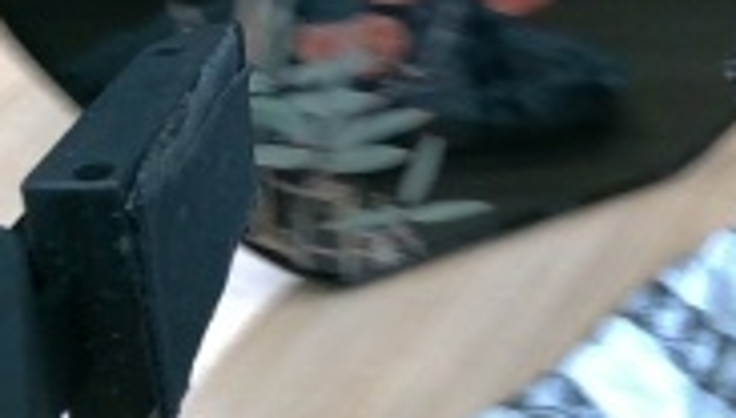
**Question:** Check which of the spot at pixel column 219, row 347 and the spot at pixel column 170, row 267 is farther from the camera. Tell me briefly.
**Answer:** The spot at pixel column 219, row 347 is the more distant one.

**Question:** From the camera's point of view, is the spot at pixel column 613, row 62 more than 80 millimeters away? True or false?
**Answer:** true

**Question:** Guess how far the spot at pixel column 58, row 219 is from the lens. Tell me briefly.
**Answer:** Around 77 millimeters.

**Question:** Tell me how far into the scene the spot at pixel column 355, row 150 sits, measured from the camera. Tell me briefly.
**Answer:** Estimated at 185 millimeters.

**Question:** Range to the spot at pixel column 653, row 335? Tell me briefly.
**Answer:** I'd say 193 millimeters.

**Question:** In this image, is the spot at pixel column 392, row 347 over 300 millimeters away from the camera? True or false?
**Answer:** false

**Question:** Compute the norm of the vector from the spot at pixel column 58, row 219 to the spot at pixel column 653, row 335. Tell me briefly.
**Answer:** Approximately 149 millimeters.

